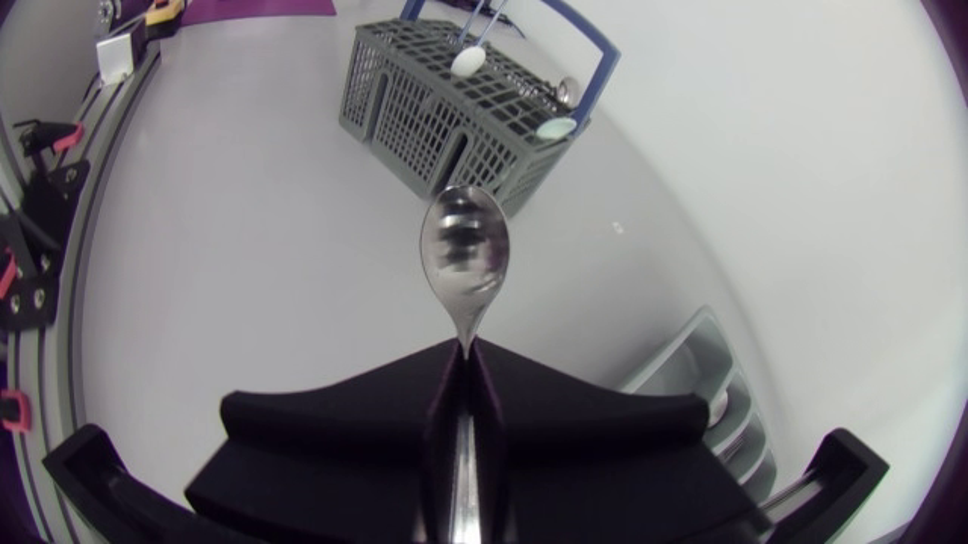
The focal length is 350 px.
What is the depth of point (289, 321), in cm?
22.1
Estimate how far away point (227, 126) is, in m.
0.287
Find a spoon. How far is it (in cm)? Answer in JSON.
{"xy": [465, 244], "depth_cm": 9.7}
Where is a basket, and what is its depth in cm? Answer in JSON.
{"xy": [445, 126], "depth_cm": 26.9}
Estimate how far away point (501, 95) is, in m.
0.269
